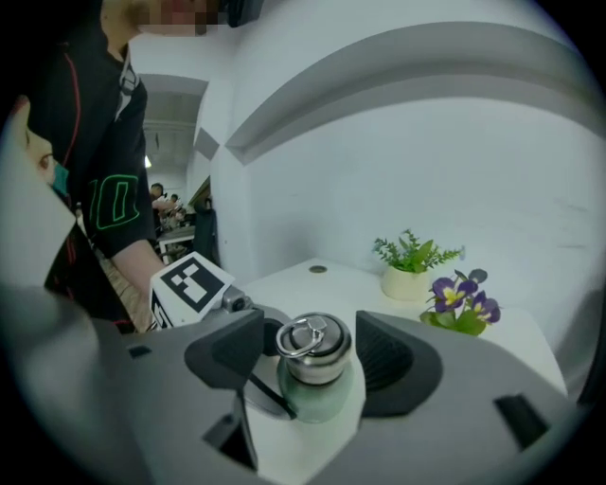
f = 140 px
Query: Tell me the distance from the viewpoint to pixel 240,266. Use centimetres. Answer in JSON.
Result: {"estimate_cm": 110.5}
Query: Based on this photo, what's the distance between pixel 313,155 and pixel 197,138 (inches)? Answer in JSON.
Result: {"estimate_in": 40.5}
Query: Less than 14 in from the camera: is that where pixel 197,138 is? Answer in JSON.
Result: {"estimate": false}
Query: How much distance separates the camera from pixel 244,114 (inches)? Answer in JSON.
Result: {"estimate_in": 23.4}
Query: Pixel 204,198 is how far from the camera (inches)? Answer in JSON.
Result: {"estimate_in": 44.1}
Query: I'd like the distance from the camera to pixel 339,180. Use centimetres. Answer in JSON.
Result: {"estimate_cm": 49.7}
